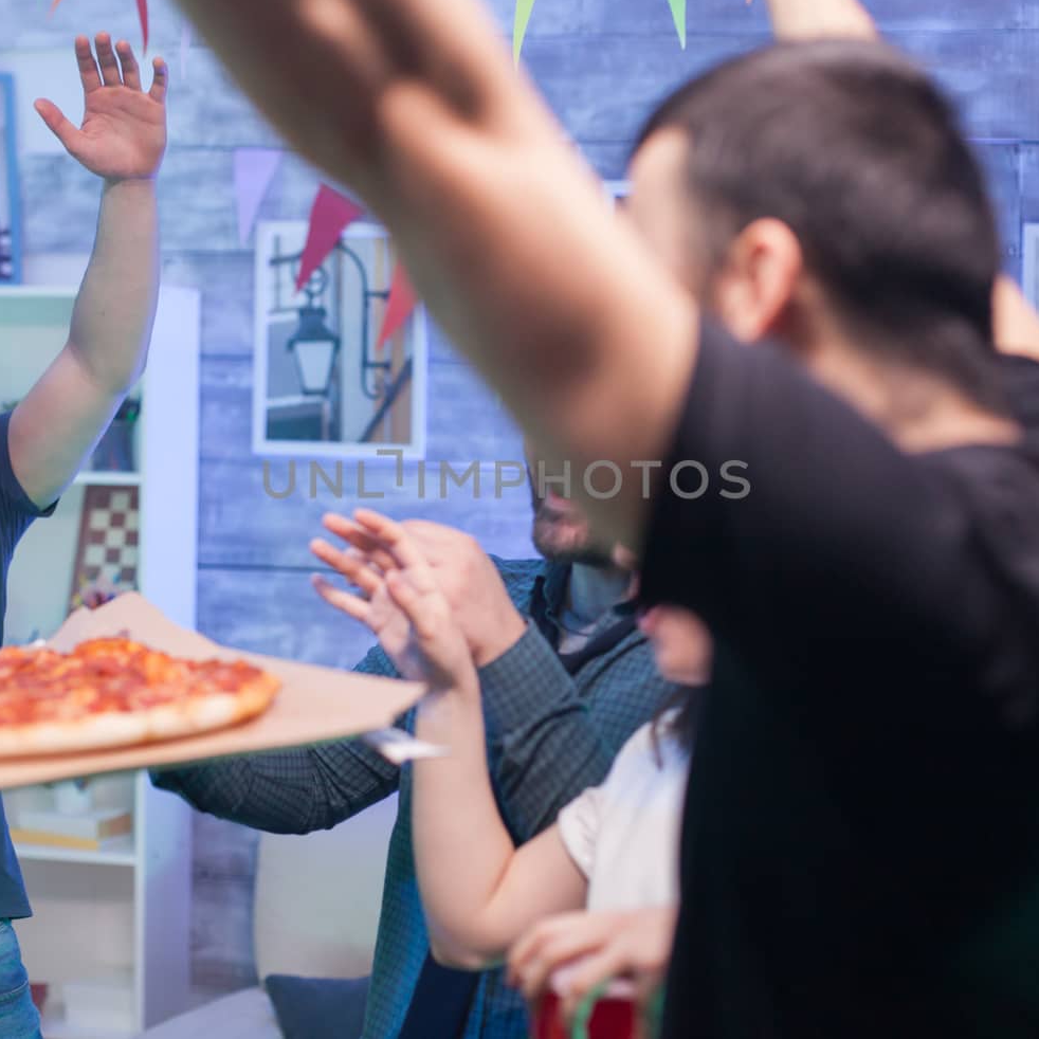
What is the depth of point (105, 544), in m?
3.467
